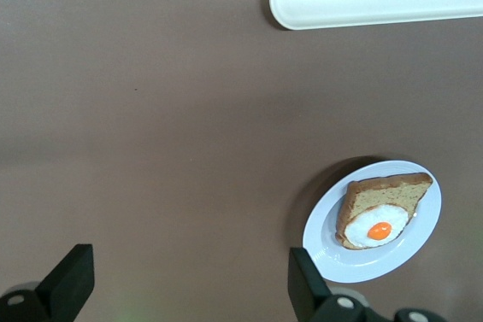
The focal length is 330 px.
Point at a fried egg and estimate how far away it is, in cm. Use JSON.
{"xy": [379, 224], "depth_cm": 47.0}
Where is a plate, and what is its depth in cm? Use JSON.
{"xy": [341, 265], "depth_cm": 51.4}
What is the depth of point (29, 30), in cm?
33.5
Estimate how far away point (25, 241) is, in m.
0.431
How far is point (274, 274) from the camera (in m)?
0.533
